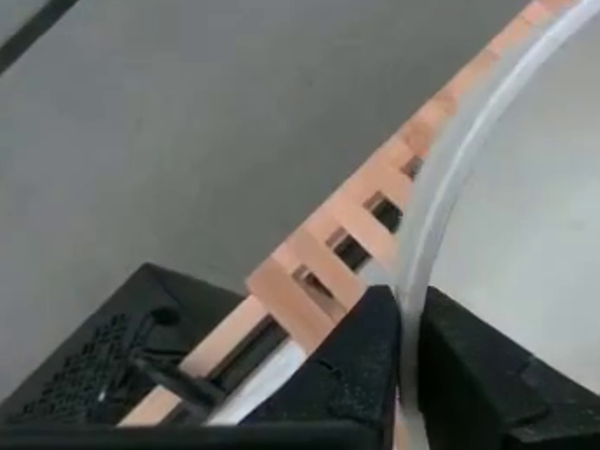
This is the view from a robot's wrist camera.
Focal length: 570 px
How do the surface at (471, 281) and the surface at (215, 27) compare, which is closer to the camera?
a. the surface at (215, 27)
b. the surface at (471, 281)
b

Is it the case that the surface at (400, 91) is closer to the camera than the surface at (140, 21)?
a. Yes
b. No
a

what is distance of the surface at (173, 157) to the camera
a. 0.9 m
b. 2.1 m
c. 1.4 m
c

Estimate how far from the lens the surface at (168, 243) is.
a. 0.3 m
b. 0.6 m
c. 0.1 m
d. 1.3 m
d

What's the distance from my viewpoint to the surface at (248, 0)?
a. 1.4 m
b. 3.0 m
a

